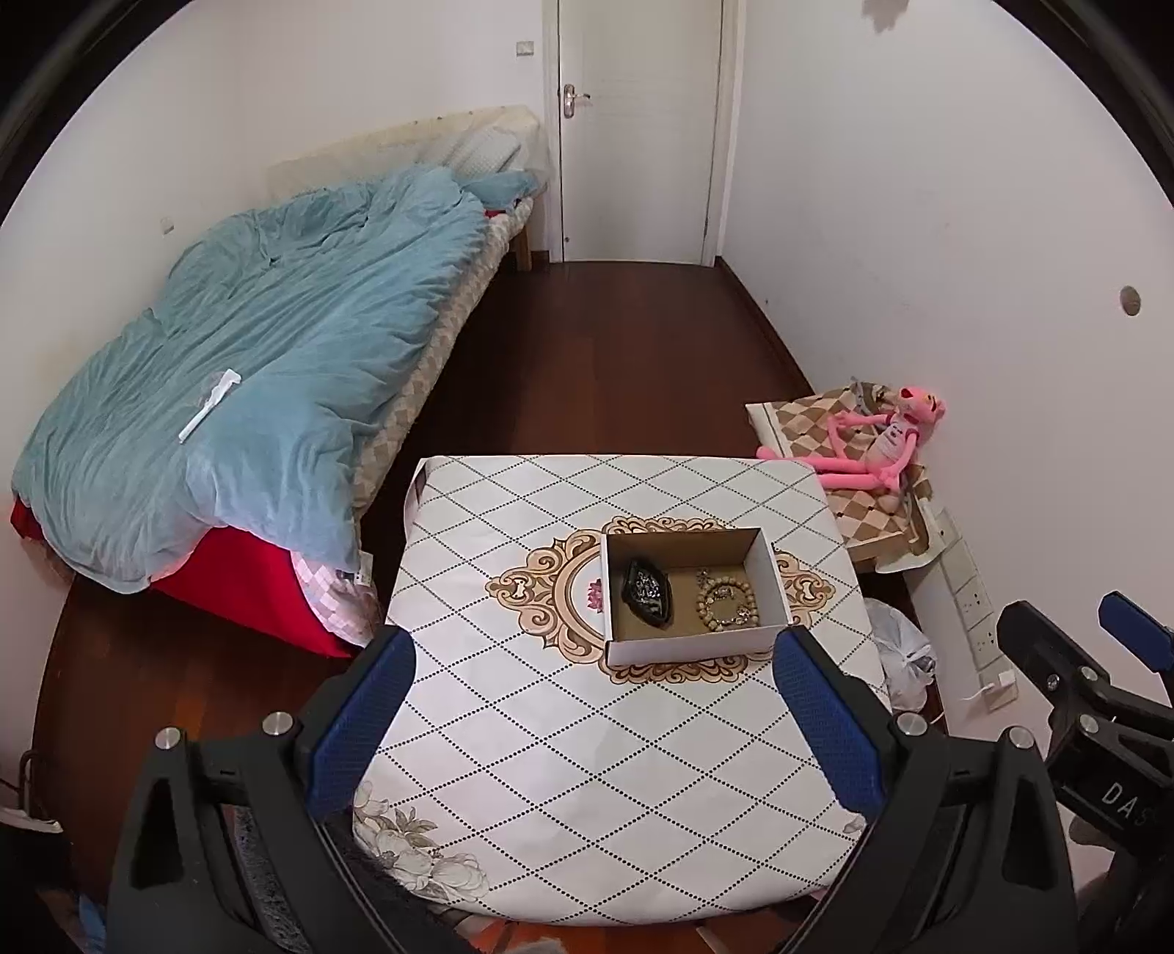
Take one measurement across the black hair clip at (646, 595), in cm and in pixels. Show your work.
True span ≈ 7.4 cm
Edge pixels: (645, 558), (647, 624)
Span in pixels = sqrt((647 - 645)^2 + (624 - 558)^2) = 66 px
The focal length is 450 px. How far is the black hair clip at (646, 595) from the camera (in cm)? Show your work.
Distance = focal length * true span / span in pixels = 450 * 7.4 / 66 = 50.5 cm
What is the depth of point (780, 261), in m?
1.513
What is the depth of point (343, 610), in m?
0.573
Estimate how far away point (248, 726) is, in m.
0.706
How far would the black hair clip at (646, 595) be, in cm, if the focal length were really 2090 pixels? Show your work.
Distance = focal length * true span / span in pixels = 2090 * 7.4 / 66 = 234.3 cm
